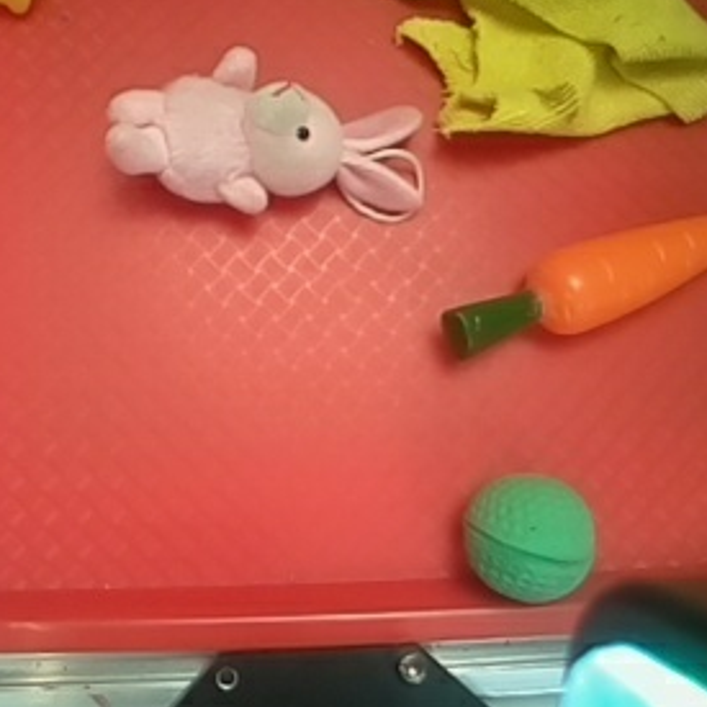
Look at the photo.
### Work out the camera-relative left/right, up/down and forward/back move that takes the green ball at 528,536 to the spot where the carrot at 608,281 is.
0.035 meters to the right, then 0.083 meters up, then 0.022 meters forward

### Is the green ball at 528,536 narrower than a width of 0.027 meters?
no

